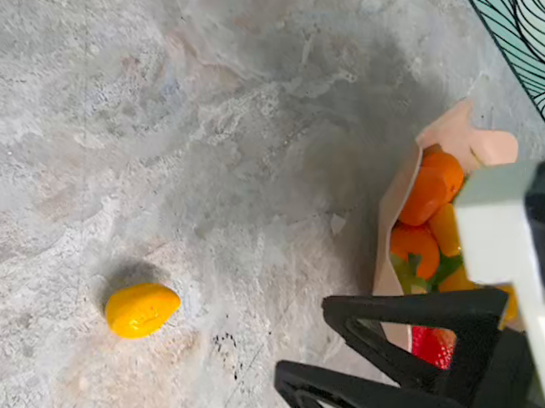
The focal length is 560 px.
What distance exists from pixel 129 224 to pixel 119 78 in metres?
0.072

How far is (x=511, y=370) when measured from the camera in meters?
0.222

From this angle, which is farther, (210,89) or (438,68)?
(438,68)

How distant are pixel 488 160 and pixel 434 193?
0.347 feet

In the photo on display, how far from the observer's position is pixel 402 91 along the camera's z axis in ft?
1.705

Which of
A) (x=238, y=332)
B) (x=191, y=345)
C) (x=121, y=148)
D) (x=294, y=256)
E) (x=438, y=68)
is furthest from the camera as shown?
(x=438, y=68)

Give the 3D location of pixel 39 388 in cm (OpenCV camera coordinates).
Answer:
(-10.8, 7.9, 24.7)

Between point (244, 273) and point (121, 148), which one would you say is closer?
point (121, 148)

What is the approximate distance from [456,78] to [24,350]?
50.7 cm

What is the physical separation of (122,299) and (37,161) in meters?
0.074

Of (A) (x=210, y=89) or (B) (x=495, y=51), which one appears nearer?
(A) (x=210, y=89)

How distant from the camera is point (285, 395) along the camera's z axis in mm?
250

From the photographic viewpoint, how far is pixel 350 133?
0.454m

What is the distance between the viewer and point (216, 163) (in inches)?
13.36

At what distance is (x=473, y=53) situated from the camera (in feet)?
2.124

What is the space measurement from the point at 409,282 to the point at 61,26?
0.928ft

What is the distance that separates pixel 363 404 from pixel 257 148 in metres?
0.184

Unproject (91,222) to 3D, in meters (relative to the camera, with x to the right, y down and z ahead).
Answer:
(-0.092, 0.009, 0.271)

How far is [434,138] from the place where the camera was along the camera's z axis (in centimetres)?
45.9

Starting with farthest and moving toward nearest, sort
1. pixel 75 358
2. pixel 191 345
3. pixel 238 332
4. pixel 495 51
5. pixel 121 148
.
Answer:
1. pixel 495 51
2. pixel 238 332
3. pixel 191 345
4. pixel 121 148
5. pixel 75 358

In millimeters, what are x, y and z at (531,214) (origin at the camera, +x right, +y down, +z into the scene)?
(73, 2, 179)

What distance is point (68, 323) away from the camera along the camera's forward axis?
0.851 ft

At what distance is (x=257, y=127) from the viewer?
1.212 ft
